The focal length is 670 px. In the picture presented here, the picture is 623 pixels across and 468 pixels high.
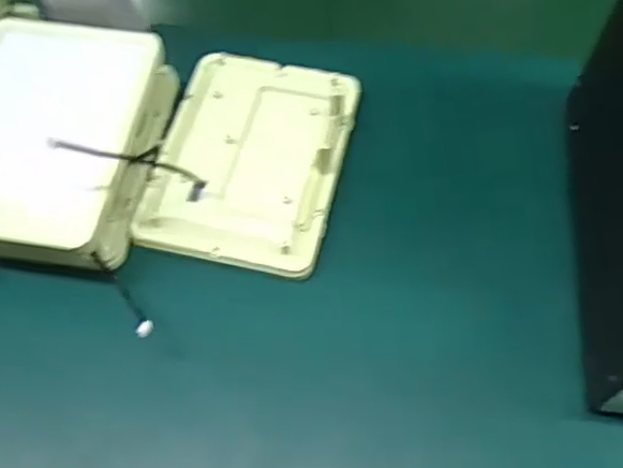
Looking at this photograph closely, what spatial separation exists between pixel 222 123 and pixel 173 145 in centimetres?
3.0

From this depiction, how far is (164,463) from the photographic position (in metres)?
0.307

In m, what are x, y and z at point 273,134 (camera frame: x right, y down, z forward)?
(-0.021, -0.056, 0.380)

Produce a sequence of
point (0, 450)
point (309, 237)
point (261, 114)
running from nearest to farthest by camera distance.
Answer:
1. point (0, 450)
2. point (309, 237)
3. point (261, 114)

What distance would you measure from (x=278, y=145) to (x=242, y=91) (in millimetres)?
46

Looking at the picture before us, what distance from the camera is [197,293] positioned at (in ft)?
1.133

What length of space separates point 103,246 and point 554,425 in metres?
0.241

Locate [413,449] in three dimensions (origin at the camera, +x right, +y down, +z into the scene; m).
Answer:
(0.048, 0.101, 0.318)

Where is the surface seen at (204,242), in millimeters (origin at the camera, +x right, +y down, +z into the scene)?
(-56, 4, 351)

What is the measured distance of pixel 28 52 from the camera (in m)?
0.374

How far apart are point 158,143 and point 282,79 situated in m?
0.083

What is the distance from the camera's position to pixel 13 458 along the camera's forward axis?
1.003 feet

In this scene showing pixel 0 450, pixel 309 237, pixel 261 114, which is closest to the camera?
pixel 0 450

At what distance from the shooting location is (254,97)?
1.297 ft

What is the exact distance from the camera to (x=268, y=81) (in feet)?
1.321

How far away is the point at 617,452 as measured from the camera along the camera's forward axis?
12.65 inches

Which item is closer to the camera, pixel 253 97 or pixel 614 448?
pixel 614 448

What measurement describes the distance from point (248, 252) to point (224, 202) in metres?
0.032

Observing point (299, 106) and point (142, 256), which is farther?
point (299, 106)

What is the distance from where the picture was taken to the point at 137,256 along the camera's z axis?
0.356m

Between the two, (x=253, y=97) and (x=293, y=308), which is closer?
(x=293, y=308)

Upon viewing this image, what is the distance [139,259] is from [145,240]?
11 millimetres

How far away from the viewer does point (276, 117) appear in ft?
1.270
